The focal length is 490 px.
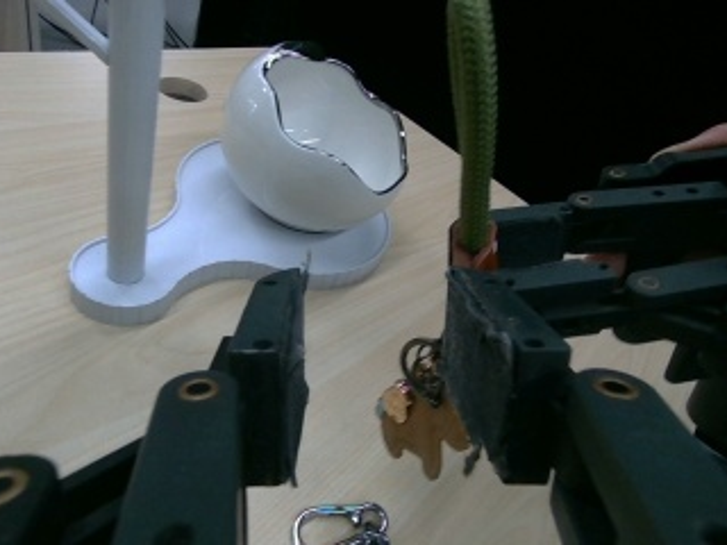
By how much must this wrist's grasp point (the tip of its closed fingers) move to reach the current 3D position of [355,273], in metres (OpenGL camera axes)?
(-0.009, 0.007, -0.239)

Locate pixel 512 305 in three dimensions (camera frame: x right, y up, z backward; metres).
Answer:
(0.026, -0.006, -0.088)

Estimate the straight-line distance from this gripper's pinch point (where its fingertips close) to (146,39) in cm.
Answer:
14.7

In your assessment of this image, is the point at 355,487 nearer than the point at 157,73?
No

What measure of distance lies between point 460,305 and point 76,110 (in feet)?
1.349

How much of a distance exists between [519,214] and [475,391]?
0.295ft

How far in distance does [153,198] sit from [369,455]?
0.756ft

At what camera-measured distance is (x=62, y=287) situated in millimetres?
265

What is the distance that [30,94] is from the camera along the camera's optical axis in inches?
15.07

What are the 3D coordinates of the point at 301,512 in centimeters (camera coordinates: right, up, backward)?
(-2.9, -11.1, -22.7)

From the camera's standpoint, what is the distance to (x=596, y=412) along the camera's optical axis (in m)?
0.065

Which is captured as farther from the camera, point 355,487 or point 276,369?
point 355,487

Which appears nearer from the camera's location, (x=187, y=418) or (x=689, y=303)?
(x=187, y=418)

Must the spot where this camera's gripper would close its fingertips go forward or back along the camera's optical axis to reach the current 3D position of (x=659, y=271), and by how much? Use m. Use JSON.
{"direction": "forward", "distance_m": 0.026}

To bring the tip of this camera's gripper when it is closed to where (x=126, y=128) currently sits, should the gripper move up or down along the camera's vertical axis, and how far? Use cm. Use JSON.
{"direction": "up", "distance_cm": 6.9}

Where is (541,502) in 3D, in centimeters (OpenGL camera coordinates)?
(10.0, -13.0, -28.1)

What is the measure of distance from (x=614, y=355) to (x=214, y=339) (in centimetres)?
31.3

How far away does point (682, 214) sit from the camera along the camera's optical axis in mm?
167

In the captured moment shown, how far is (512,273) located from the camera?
0.143 metres

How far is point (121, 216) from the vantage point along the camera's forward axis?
0.778ft

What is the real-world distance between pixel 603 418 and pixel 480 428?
2.6cm

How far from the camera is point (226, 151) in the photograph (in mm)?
314

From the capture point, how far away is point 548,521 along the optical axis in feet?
0.899

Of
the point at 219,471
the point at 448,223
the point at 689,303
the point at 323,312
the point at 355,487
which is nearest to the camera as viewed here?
the point at 219,471

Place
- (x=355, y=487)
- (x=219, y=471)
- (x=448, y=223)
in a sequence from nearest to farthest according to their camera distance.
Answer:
(x=219, y=471)
(x=355, y=487)
(x=448, y=223)

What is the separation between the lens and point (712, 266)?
14.0cm
